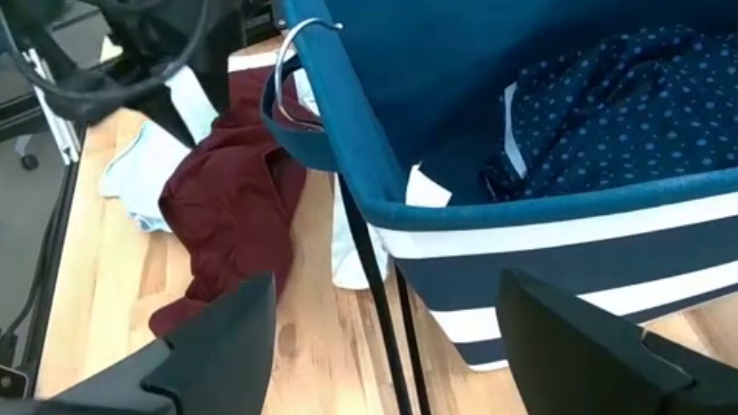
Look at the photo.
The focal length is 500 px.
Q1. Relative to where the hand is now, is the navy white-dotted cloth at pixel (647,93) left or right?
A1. right

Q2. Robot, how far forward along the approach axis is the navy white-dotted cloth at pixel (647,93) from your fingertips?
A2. approximately 10.6 inches

